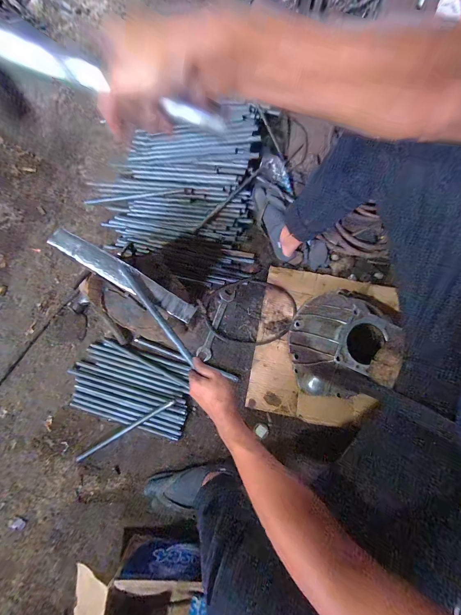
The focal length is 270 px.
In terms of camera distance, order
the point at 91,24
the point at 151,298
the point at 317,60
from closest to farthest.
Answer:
1. the point at 317,60
2. the point at 151,298
3. the point at 91,24

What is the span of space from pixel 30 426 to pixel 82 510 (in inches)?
10.98

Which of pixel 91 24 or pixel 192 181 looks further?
pixel 91 24

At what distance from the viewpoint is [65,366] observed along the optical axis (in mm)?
827

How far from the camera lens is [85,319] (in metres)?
0.850

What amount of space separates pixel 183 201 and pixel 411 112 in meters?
0.703

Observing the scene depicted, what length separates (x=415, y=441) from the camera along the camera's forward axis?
0.474 m

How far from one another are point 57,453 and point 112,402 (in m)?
0.214

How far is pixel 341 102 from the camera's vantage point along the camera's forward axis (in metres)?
0.234

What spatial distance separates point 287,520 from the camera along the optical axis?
300mm

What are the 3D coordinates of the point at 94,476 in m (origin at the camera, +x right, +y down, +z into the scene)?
(-0.385, 0.479, 0.766)

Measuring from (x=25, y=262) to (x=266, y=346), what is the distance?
33.27 inches

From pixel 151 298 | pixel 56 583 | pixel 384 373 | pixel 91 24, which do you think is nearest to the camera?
pixel 151 298

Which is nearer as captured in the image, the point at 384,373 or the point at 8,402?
the point at 384,373

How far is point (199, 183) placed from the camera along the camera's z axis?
2.746 feet

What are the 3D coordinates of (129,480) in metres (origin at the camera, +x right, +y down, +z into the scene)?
(-0.285, 0.489, 0.764)

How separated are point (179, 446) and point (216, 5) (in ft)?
5.457

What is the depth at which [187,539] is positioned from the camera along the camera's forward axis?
26.52 inches

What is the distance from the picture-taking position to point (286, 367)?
82.4 centimetres

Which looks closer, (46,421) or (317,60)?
(317,60)

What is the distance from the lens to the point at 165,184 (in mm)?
849

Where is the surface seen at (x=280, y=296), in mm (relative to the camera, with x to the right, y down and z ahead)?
(160, -35, 860)

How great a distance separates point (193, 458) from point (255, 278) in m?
0.559
